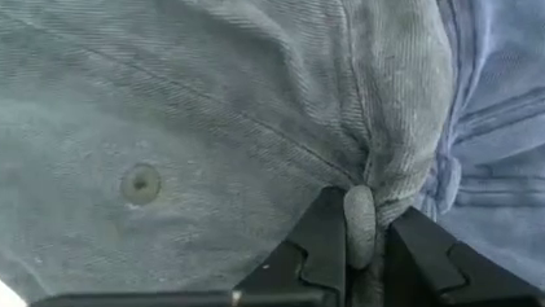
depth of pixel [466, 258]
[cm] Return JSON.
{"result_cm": 6.6}
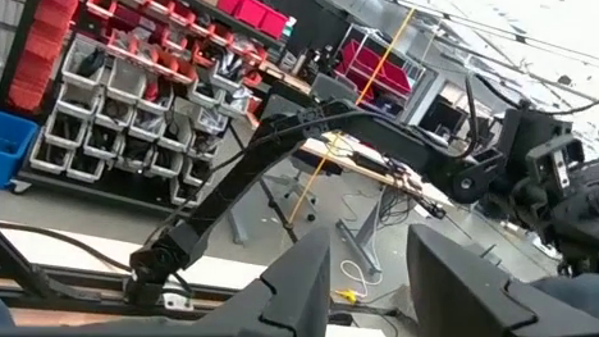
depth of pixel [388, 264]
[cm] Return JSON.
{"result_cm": 351.9}
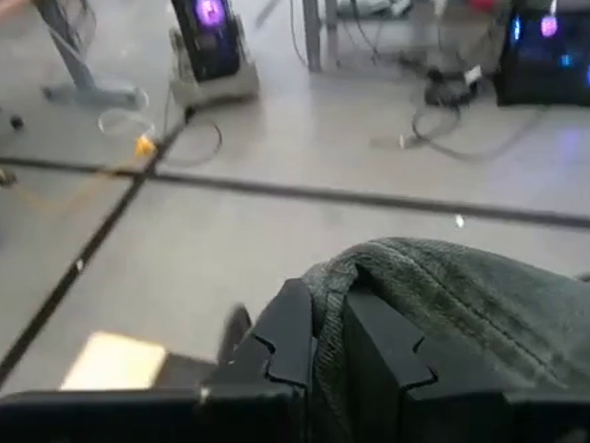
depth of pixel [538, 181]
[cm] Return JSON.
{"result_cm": 180.8}
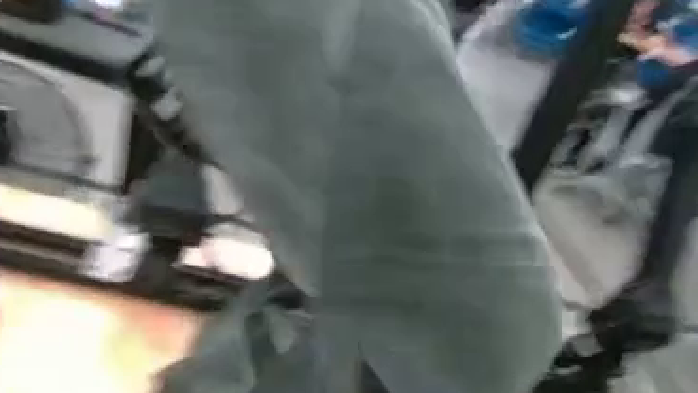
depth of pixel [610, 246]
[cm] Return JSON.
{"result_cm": 368.7}
